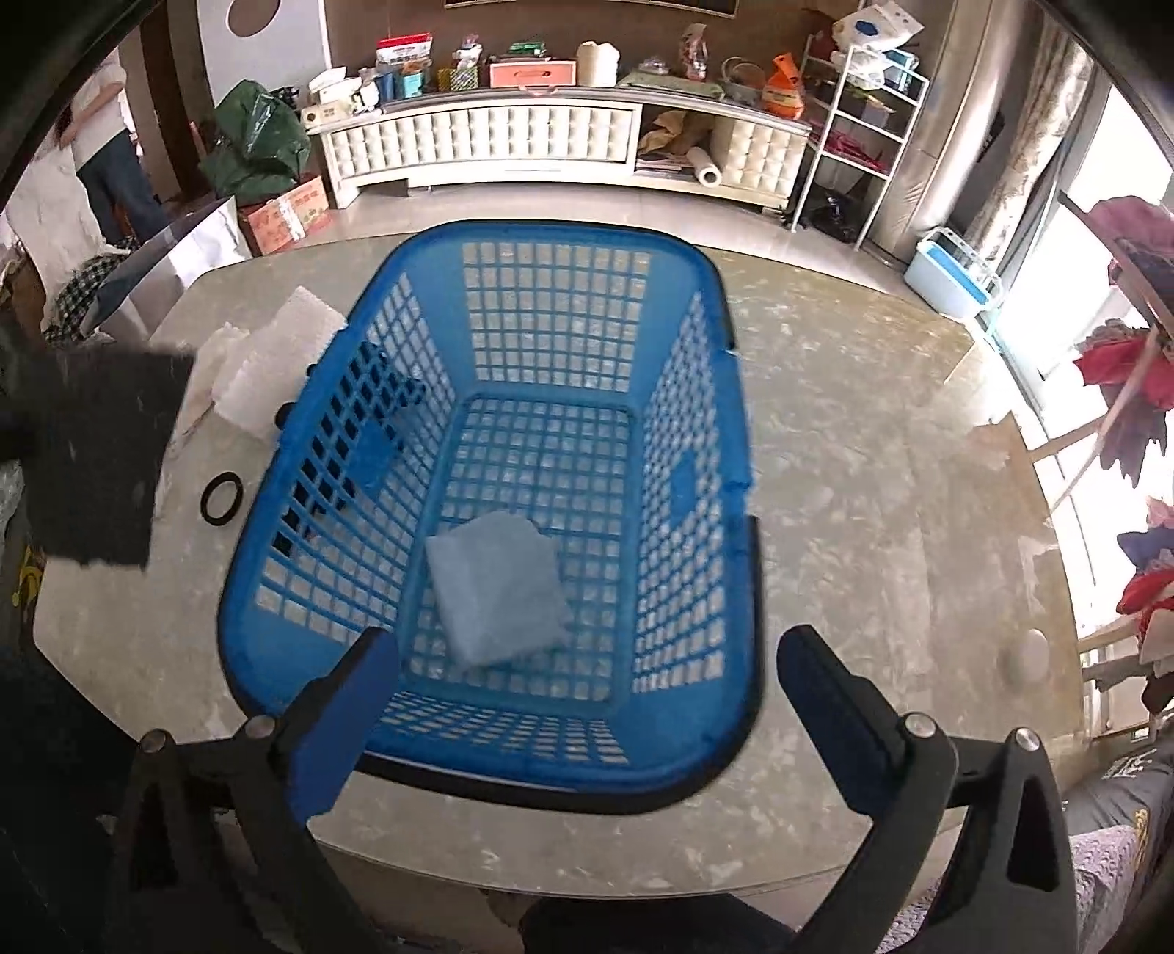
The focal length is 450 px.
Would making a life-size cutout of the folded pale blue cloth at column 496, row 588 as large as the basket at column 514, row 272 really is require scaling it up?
Yes

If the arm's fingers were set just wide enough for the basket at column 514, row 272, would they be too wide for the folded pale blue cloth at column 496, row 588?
Yes

